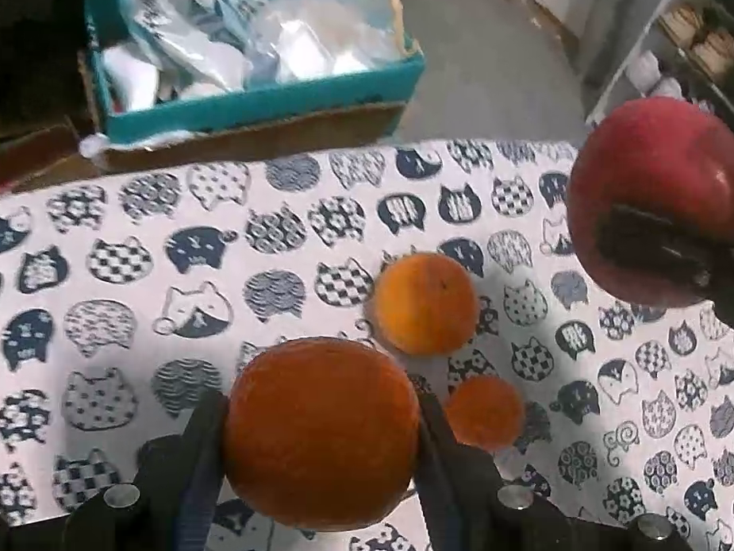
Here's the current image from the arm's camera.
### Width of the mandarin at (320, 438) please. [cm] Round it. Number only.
4

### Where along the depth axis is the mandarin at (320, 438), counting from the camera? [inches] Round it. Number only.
4

